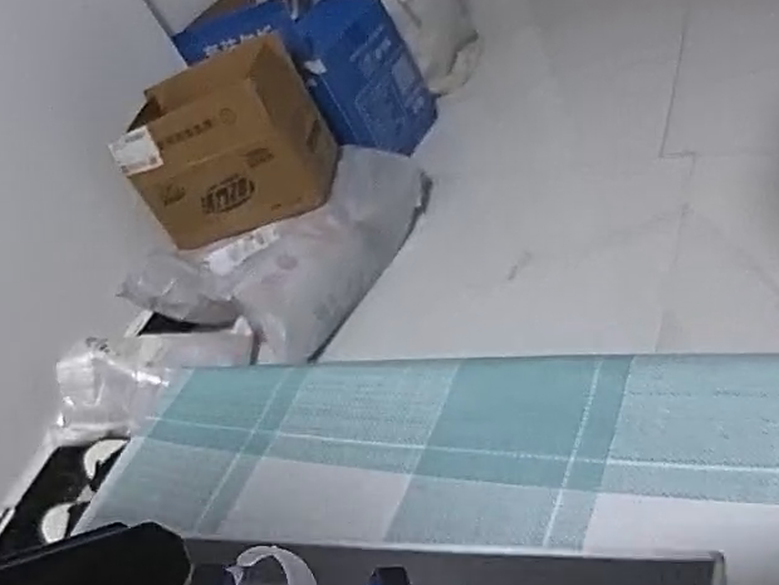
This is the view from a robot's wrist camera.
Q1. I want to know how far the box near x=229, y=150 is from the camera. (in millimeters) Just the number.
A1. 1058

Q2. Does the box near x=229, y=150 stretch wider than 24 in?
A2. Nope

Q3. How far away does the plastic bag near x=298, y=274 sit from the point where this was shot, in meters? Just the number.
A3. 1.044

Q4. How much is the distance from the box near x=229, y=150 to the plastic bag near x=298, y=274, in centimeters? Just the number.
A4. 20.7

